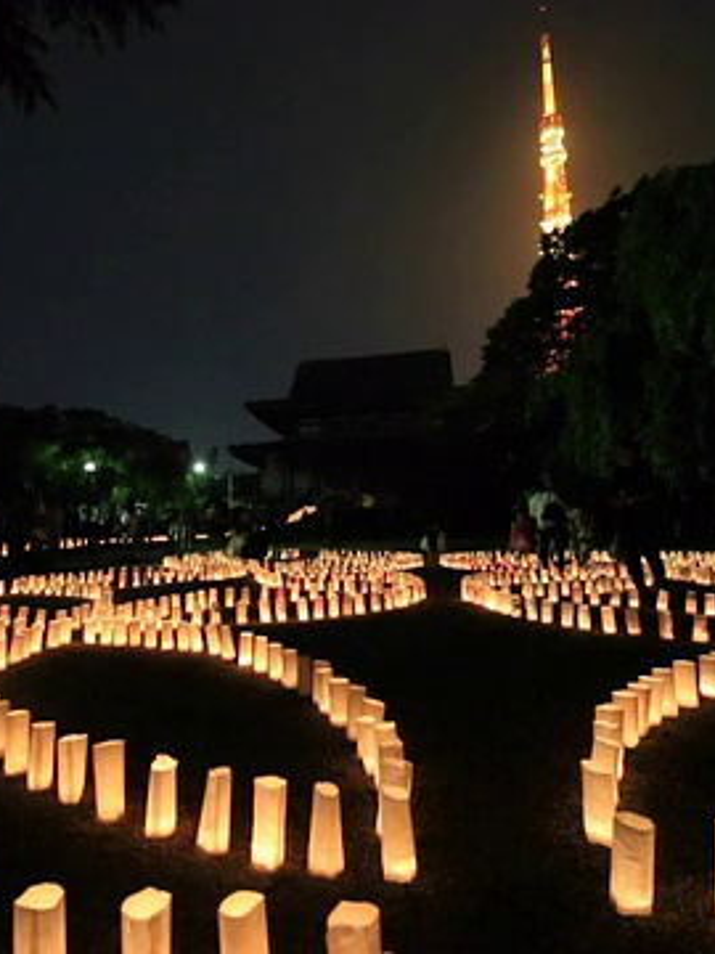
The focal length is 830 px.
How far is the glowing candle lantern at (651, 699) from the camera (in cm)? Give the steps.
Endpoints: (642, 674), (657, 726)
True size ≈ 27.1 cm
Size in the image = √((657 - 642)² + (726 - 674)²) = 54 px
Distance from the camera = focal length · true size / size in the image = 830 · 27.1 / 54 = 416.5 cm
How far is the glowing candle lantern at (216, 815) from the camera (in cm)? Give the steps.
Endpoints: (222, 766), (211, 854)
True size ≈ 29.7 cm
Size in the image = √((222 - 211)² + (854 - 766)²) = 89 px
Distance from the camera = focal length · true size / size in the image = 830 · 29.7 / 89 = 277.0 cm
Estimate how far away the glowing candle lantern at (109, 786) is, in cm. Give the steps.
Endpoints: (108, 739), (110, 823)
True size ≈ 30.6 cm
Size in the image = √((110 - 108)² + (823 - 739)²) = 84 px
Distance from the camera = focal length · true size / size in the image = 830 · 30.6 / 84 = 302.4 cm
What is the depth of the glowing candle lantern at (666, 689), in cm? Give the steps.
Endpoints: (660, 666), (673, 718)
True size ≈ 27.8 cm
Size in the image = √((673 - 660)² + (718 - 666)²) = 54 px
Distance from the camera = focal length · true size / size in the image = 830 · 27.8 / 54 = 427.3 cm
